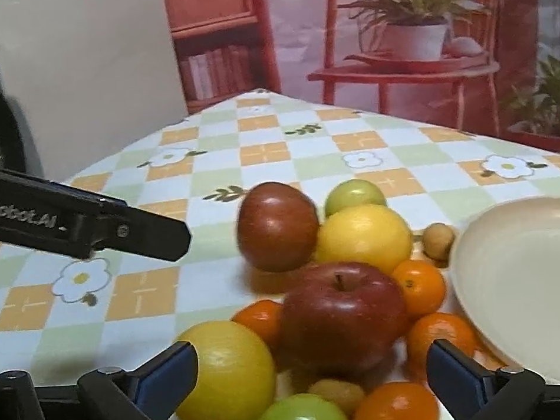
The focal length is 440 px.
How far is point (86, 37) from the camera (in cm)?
105.9
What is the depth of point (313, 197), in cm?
40.6
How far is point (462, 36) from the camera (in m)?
0.892
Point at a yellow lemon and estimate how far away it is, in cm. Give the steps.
Pixel: (369, 233)
Opposite edges: (320, 228), (412, 244)
Apparent span = sqrt((412 - 320)^2 + (244 - 228)^2) = 93 px
Actual span: about 6.0 cm
Distance = focal length * actual span / apparent span = 440 * 6.0 / 93 = 28.4 cm
